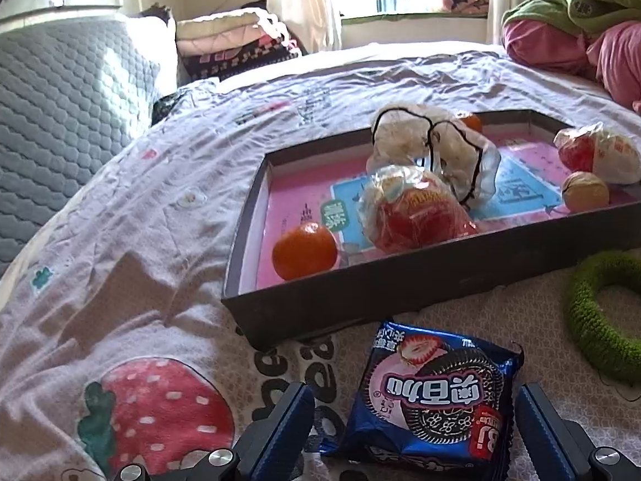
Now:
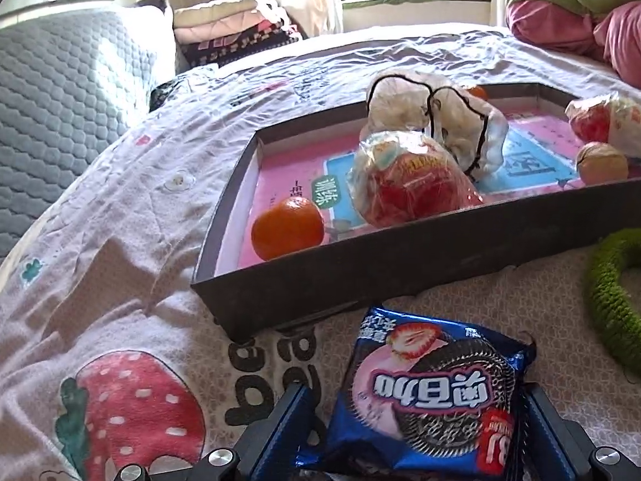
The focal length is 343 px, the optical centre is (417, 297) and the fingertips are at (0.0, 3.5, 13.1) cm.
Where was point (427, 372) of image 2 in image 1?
[430, 375]
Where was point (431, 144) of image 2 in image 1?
[432, 179]
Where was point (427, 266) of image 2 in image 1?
[429, 287]
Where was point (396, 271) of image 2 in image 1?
[402, 291]
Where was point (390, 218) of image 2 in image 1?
[397, 245]
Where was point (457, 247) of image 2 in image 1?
[455, 270]
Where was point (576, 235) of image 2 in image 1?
[560, 258]
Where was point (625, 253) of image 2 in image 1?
[600, 273]
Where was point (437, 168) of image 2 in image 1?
[438, 202]
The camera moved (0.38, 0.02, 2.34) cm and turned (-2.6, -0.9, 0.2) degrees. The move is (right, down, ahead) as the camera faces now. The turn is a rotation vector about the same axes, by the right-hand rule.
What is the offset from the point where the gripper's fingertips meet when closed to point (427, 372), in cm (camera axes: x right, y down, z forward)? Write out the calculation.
In image 1: (430, 375)
Lens distortion: small
Without the rotation = (430, 375) rotated by (2.6, 0.9, -0.2) degrees = (435, 359)
Shift in y = 359 - 372 = -13 px
Pixels from centre = 359 - 297 = 62 px
Depth = (focal length * move down - pixels from centre * move ahead) / shift = (343 * 0.02 - 62 * 2.34) / (-13) = (6.86 - 145.08) / (-13) = -138.22 / (-13) = 10.6 cm
Right of the camera = (x - centre x) * depth / focal length = (427 - 417) * 10.6 / 343 = 0.3 cm
Down from the camera = (y - centre y) * depth / focal length = (372 - 297) * 10.6 / 343 = 2.3 cm
Offset = (right, down, depth) - fingertips = (0.3, 2.3, 10.6) - (0.0, 3.5, 13.1) = (0.3, -1.2, -2.5) cm
Would the fingertips close on that exact spot? maybe
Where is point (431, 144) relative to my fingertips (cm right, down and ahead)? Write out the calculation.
In image 1: (432, 179)
Lens distortion: too large to triangulate
Estimated depth: about 14.3 cm
Right of the camera: about 0.6 cm
Down from the camera: about -6.9 cm
Offset = (right, down, depth) - fingertips = (0.6, -6.9, 14.3) - (0.0, 3.5, 13.1) = (0.6, -10.4, 1.2) cm
Would the fingertips close on that exact spot? no
